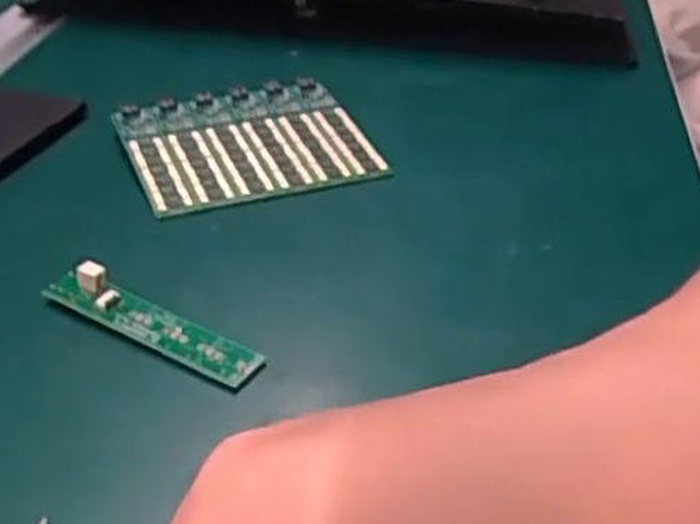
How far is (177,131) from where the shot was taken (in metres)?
0.42

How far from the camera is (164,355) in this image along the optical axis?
299mm

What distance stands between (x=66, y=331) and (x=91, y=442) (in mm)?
53

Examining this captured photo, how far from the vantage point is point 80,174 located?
393 millimetres

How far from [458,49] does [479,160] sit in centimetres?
12.7

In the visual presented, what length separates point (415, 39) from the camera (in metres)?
0.52

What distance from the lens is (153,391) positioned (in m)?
0.29

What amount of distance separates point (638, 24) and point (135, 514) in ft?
1.28

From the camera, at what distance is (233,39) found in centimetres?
53.1

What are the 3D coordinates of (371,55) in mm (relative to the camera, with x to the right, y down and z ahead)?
(12, -114, 514)

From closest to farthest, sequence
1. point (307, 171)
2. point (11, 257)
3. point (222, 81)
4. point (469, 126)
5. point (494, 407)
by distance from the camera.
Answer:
point (494, 407)
point (11, 257)
point (307, 171)
point (469, 126)
point (222, 81)

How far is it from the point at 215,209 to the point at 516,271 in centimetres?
12.1

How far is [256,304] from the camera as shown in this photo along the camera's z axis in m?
0.33

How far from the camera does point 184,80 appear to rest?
0.54 m

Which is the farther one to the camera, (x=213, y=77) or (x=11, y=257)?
(x=213, y=77)

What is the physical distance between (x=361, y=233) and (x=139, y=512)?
16.2cm

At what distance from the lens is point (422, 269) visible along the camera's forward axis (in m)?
0.35

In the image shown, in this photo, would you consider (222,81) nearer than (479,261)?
No

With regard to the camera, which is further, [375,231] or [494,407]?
[375,231]

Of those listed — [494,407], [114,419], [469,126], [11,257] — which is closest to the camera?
[494,407]

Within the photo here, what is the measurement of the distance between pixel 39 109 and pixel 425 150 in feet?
0.59

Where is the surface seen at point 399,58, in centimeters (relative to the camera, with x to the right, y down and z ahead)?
(2.7, -11.1, 51.0)

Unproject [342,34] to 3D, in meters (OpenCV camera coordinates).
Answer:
(-0.004, -0.127, 0.520)
